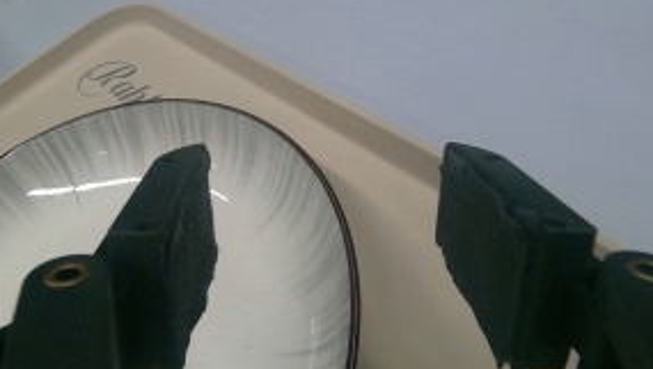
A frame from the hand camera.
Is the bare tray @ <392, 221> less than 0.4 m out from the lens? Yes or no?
Yes.
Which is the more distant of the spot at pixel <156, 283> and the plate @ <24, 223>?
The plate @ <24, 223>.
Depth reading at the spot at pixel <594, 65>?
Approximately 0.210 m.
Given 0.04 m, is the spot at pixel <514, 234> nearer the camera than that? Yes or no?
No.
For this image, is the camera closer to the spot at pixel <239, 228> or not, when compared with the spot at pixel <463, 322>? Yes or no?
No.
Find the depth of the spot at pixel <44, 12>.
Approximately 0.342 m.
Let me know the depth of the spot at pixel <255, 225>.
Approximately 0.191 m.
